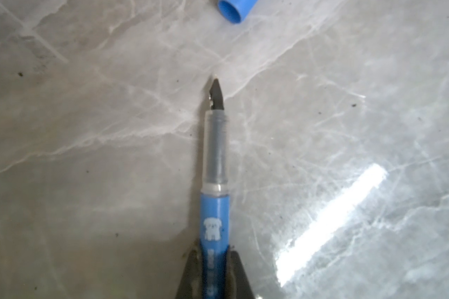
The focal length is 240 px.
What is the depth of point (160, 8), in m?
0.106
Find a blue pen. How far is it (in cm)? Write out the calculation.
Location: (215, 199)
Edges: (200, 211), (228, 211)
Span in pixels = 228 − 200 = 28 px
True span ≈ 1.1 cm
Distance = focal length × true span ÷ span in pixels = 240 × 1.1 ÷ 28 = 9.4 cm
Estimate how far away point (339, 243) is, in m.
0.101
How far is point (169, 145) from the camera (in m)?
0.102
